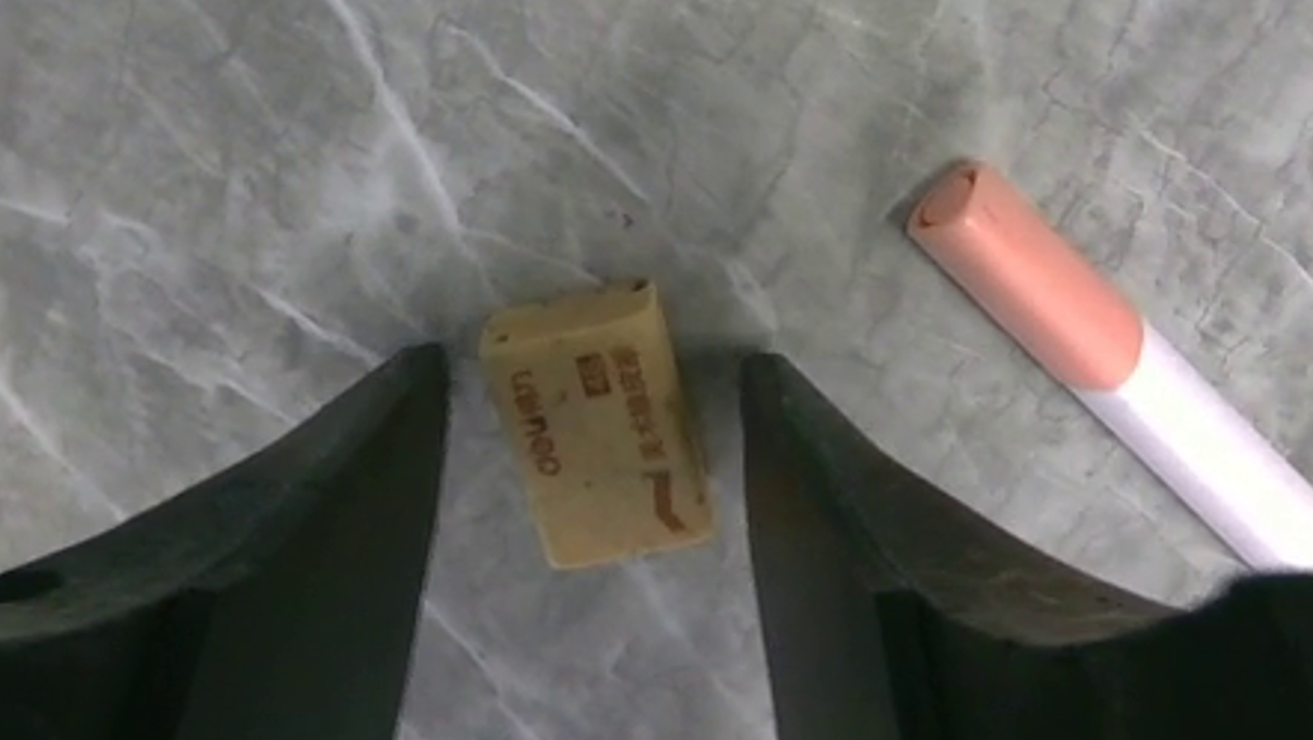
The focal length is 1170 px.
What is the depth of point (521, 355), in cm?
13.9
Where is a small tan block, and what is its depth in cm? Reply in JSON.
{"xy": [583, 370], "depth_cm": 13.9}
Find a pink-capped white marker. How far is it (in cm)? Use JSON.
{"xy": [984, 236], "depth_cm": 13.6}
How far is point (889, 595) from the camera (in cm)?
7.3
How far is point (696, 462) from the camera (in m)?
0.144
